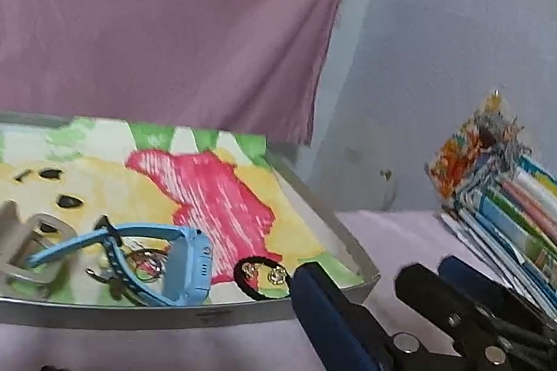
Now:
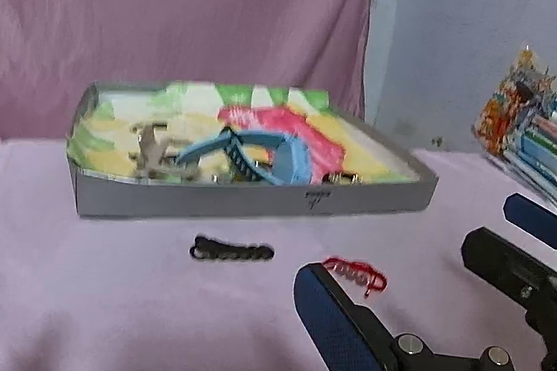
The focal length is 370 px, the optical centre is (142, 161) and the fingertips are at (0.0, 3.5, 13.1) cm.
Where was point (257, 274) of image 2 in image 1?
out of view
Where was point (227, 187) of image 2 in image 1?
[92, 307]
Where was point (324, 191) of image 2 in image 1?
[222, 310]
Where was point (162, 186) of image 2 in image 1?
[7, 301]
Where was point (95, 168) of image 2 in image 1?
out of view
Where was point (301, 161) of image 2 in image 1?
[197, 271]
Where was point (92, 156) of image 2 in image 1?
out of view
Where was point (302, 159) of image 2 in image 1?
[198, 267]
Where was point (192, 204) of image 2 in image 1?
[48, 319]
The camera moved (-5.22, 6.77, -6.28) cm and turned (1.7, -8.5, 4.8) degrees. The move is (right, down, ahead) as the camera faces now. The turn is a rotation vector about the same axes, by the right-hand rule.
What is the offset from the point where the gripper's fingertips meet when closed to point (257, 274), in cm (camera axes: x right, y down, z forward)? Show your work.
Match in image 1: out of view, so can't triangulate
Estimated depth ≈ 21.5 cm
Right of the camera ≈ 7.2 cm
Down from the camera ≈ 7.1 cm
Offset = (right, down, depth) − fingertips = (7.2, 7.1, 21.5) − (0.0, 3.5, 13.1) = (7.2, 3.6, 8.4) cm
Is that point where the fingertips would close? no
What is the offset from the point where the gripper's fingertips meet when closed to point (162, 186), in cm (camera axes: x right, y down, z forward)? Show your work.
Match in image 1: (7, 301)
Lens distortion: too large to triangulate
Estimated depth ≈ 24.3 cm
Right of the camera = (x − centre x) × depth / focal length = (162 − 142) × 24.3 / 370 = 1.3 cm
Down from the camera = (y − centre y) × depth / focal length = (186 − 161) × 24.3 / 370 = 1.6 cm
Offset = (right, down, depth) − fingertips = (1.3, 1.6, 24.3) − (0.0, 3.5, 13.1) = (1.3, -1.9, 11.2) cm
Is that point where the fingertips would close? no
